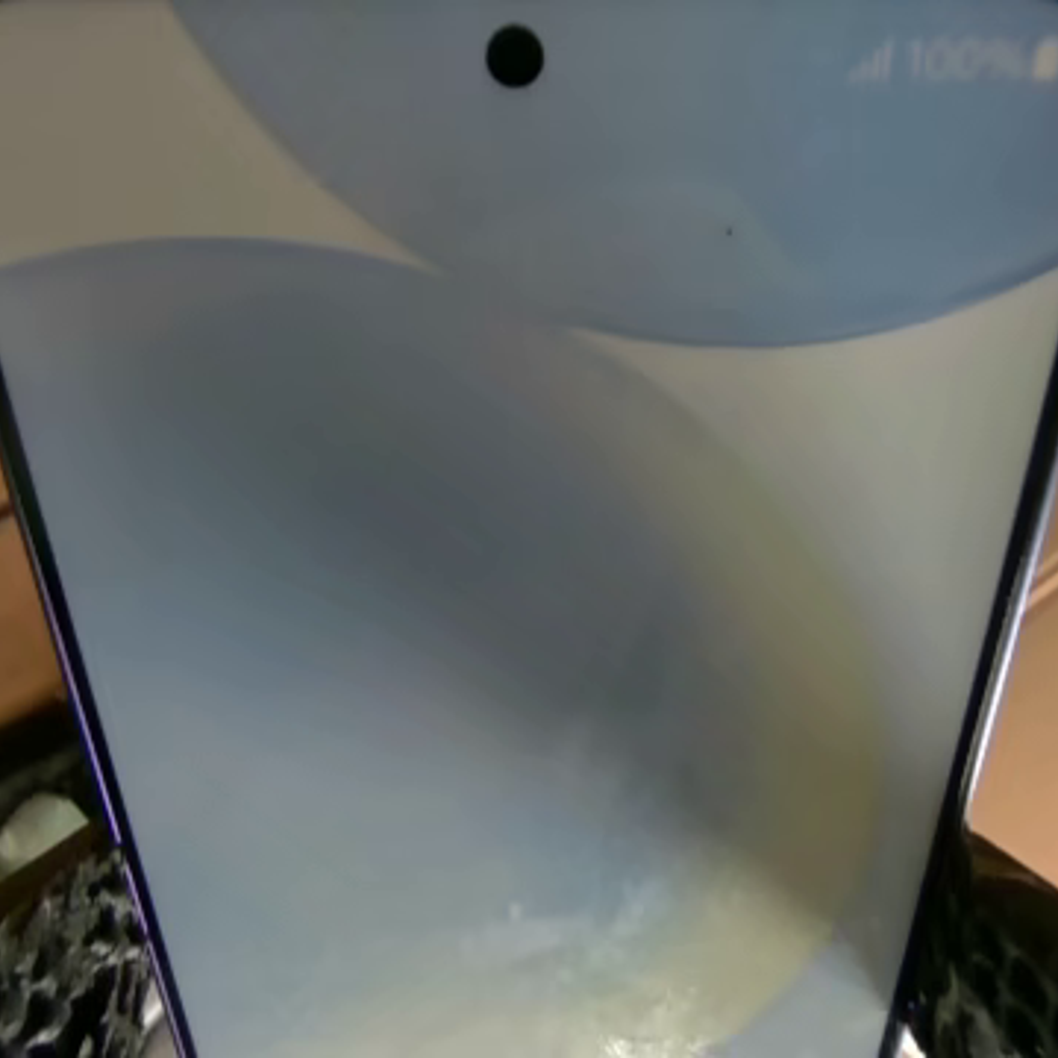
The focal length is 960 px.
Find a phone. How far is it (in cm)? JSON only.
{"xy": [527, 321], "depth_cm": 6.2}
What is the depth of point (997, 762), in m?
0.926
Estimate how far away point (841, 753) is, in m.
0.076
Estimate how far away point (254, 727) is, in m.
0.077
